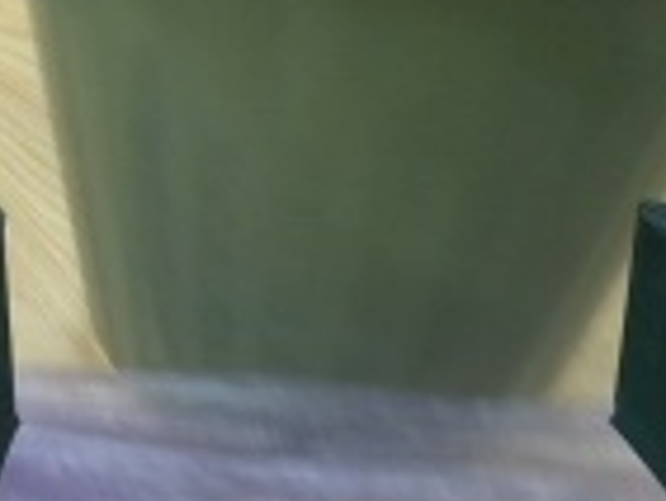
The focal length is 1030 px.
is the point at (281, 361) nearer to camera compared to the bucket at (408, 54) no
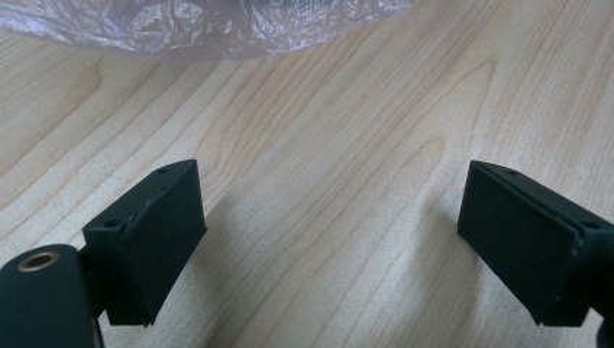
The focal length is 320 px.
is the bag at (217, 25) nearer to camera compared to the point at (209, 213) no
